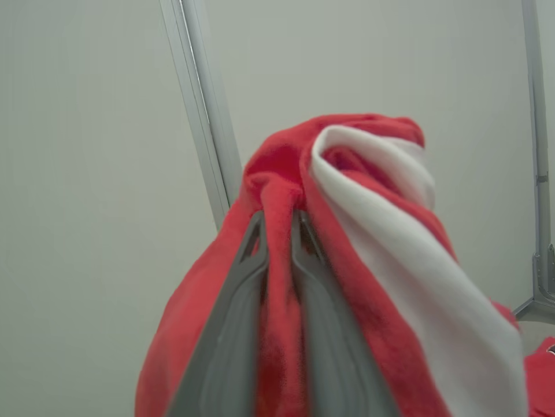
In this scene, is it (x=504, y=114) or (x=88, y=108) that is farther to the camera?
(x=504, y=114)

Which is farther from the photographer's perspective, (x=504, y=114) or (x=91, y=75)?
(x=504, y=114)

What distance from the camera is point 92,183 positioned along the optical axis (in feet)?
1.32

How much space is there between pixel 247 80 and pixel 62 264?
1.294 feet

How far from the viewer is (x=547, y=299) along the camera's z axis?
0.89m

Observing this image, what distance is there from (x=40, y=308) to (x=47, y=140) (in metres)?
0.23

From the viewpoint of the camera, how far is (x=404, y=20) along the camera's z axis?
597mm

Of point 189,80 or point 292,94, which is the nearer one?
point 189,80

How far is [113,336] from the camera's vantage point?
42.8cm

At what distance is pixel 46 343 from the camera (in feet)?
1.29

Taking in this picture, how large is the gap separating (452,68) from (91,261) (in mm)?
864

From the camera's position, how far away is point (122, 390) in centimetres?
43.8

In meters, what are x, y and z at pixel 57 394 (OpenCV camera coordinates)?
(-0.316, 0.267, 0.403)

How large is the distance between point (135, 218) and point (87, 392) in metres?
0.27

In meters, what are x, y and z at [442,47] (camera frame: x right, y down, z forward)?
(0.401, -0.390, 0.652)

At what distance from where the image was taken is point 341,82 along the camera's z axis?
549 millimetres

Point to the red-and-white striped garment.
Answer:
(380, 231)

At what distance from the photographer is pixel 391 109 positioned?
1.993ft
